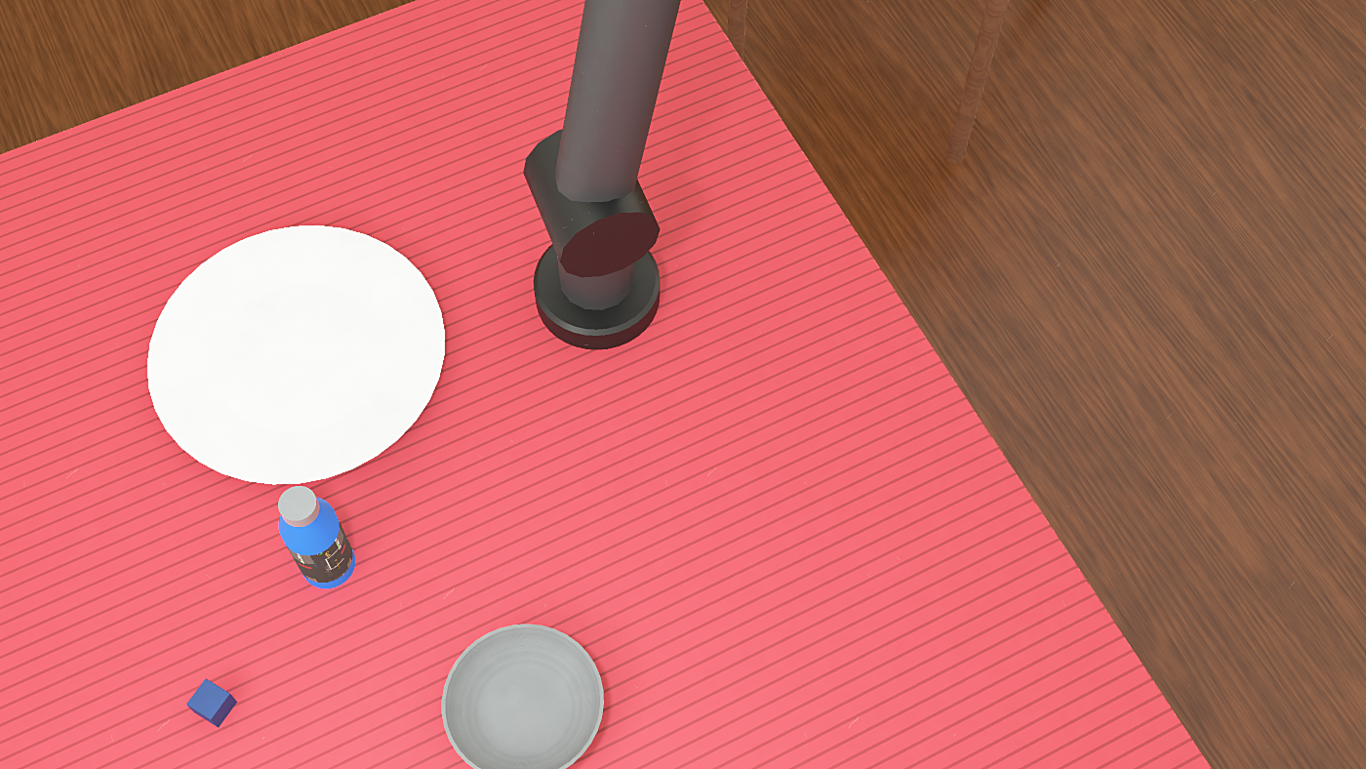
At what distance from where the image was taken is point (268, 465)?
1.382 metres

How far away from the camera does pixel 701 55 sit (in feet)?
5.304

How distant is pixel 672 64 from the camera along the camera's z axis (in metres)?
1.610

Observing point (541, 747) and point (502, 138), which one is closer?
point (541, 747)

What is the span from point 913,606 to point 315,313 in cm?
61.0

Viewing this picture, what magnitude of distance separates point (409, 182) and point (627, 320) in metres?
0.282

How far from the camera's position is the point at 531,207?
1527 millimetres

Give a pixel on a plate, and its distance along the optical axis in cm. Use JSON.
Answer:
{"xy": [296, 354], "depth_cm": 144.5}

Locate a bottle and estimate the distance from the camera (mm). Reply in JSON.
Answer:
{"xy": [315, 538], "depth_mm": 1259}

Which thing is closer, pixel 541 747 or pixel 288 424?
pixel 541 747

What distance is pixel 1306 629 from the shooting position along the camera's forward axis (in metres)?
2.070

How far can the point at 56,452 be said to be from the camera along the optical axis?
1.401 metres

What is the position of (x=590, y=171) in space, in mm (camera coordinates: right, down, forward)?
(-74, -170, 1253)

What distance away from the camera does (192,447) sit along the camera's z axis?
4.547 ft

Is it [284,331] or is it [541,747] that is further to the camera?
[284,331]

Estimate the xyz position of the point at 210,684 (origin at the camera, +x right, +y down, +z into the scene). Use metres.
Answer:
(-0.385, 0.244, 1.278)

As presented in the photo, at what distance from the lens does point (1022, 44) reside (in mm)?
2520

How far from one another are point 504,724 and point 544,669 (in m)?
0.055

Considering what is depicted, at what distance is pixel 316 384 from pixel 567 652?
1.147ft
